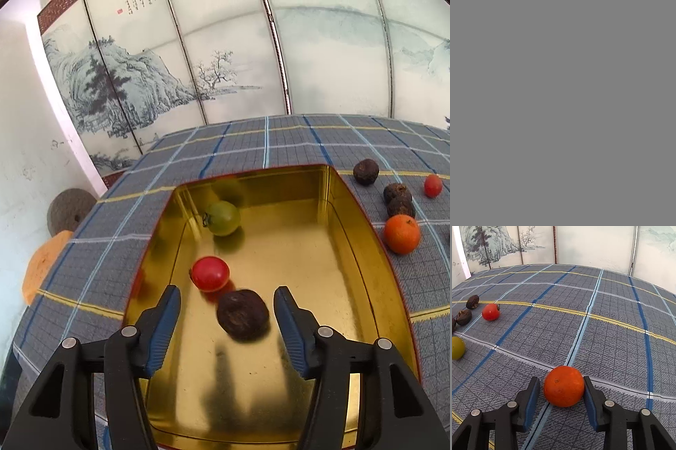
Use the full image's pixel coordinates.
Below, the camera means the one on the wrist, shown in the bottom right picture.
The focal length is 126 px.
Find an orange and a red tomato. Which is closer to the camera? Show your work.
Orange: pixel (563, 385), depth ≈ 9.9 cm
Red tomato: pixel (490, 312), depth ≈ 18.8 cm
Compare the depths: 9.9 < 18.8
Closer: orange
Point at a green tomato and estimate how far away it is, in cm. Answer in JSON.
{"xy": [454, 347], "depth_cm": 13.5}
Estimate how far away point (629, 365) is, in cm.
13.8
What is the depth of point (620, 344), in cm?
16.0
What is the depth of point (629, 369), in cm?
13.5
